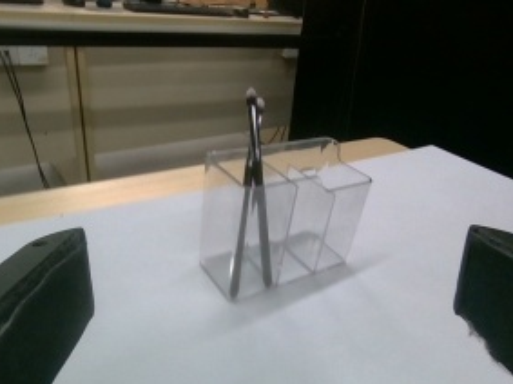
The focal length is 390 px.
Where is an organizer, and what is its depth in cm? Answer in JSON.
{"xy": [314, 189], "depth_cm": 28.3}
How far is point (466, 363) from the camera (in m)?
0.277
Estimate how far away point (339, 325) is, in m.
0.296
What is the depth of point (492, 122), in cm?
106.2
